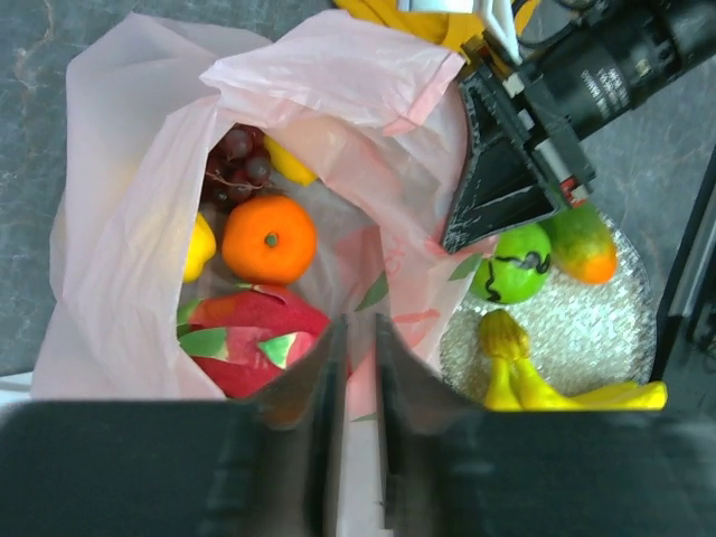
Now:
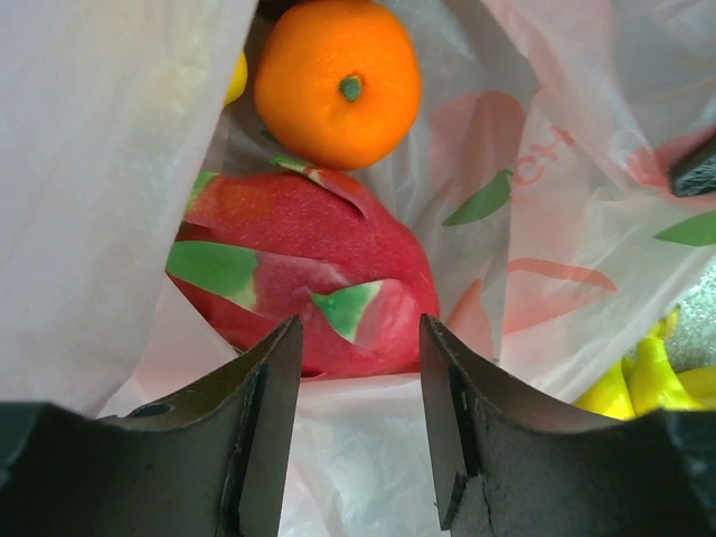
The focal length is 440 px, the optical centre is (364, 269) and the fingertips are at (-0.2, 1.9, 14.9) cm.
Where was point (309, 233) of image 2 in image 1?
[255, 316]
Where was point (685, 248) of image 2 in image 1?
[460, 281]
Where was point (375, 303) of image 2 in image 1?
[294, 345]
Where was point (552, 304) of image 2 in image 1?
[416, 337]
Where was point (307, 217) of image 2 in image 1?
[253, 308]
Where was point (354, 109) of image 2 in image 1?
[275, 249]
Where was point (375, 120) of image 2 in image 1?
[288, 253]
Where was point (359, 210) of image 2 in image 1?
[283, 301]
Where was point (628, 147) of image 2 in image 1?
[420, 238]
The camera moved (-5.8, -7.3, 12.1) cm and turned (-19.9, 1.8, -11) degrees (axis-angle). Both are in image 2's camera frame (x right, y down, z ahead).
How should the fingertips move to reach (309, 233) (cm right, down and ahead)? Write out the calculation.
Same point in image 1: (255, 316)
Lens distortion: small
Corrected for the turn = (255, 316) rotated by (19.9, -1.8, 11) degrees = (244, 137)
Parallax in y = 137 - 233 = -96 px
Pixels from centre = 137 - 269 = -132 px
Depth = (focal length * move down - pixels from centre * move ahead) / parallax = (440 * (-7.3) - (-132) * 12.1) / (-96) = (-3212 - (-1597.2)) / (-96) = -1614.8 / (-96) = 16.8 cm
Right of the camera = (x - centre x) * depth / focal length = (309 - 364) * 16.8 / 440 = -2.1 cm
Down from the camera = (y - centre y) * depth / focal length = (233 - 269) * 16.8 / 440 = -1.4 cm
Offset = (right, down, depth) - fingertips = (-2.1, -1.4, 16.8) - (-0.2, 1.9, 14.9) = (-1.9, -3.3, 1.9) cm
Between the fingers? no
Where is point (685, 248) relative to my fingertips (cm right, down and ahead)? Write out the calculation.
Same point in image 1: (460, 281)
Lens distortion: small
Corrected for the turn = (460, 281) rotated by (19.9, -1.8, 11) degrees = (460, 143)
Parallax in x = 460 - 685 = -225 px
Pixels from centre = 460 - 364 = 96 px
Depth = (focal length * move right - pixels from centre * move ahead) / parallax = (440 * (-5.8) - 96 * 12.1) / (-225) = (-2552 - 1161.6) / (-225) = -3713.6 / (-225) = 16.5 cm
Right of the camera ≈ 12.2 cm
Down from the camera ≈ -0.8 cm
Offset = (right, down, depth) - fingertips = (12.2, -0.8, 16.5) - (-0.2, 1.9, 14.9) = (12.4, -2.7, 1.6) cm
Between the fingers? no
